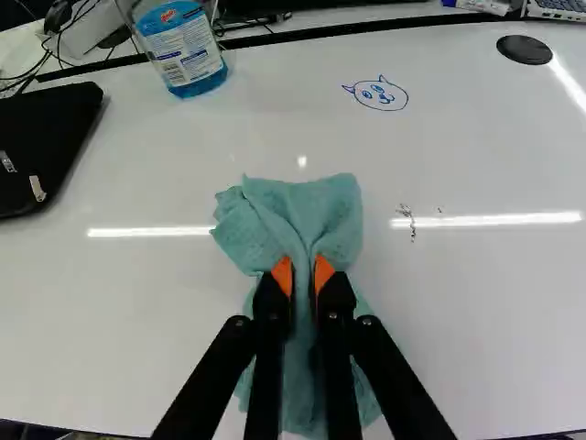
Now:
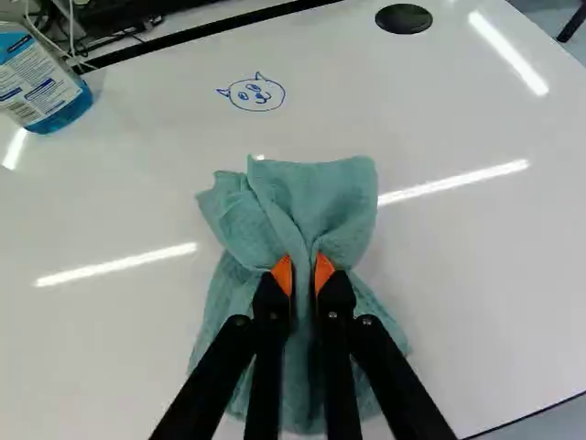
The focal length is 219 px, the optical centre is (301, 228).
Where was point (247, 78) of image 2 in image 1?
[372, 79]
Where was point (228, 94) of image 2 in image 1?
[353, 91]
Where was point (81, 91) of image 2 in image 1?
[222, 66]
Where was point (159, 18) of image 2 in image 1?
[289, 14]
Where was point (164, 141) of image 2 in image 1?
[293, 122]
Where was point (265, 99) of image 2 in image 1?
[388, 100]
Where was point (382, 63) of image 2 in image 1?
[503, 86]
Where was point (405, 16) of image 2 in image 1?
[524, 47]
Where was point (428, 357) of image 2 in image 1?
[540, 353]
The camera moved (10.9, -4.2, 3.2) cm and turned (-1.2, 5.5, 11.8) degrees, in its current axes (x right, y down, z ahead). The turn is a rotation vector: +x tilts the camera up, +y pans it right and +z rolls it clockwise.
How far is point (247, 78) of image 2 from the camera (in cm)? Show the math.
In image 1: (372, 79)
Lens distortion: small
Without the rotation = (372, 79) rotated by (1.2, -5.5, -11.8) degrees = (319, 66)
Parallax in x = 319 - 247 = 72 px
Pixels from centre = 319 - 301 = 18 px
Depth = (focal length × move right - pixels from centre × move ahead) / parallax = (219 × 10.9 - 18 × 3.2) / 72 = (2387.1 - 57.6) / 72 = 2329.5 / 72 = 32.4 cm
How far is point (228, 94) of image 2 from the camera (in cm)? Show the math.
In image 1: (353, 91)
Lens distortion: small
Without the rotation = (353, 91) rotated by (1.2, -5.5, -11.8) degrees = (303, 81)
Parallax in x = 303 - 228 = 75 px
Pixels from centre = 303 - 301 = 2 px
Depth = (focal length × move right - pixels from centre × move ahead) / parallax = (219 × 10.9 - 2 × 3.2) / 75 = (2387.1 - 6.4) / 75 = 2380.7 / 75 = 31.7 cm
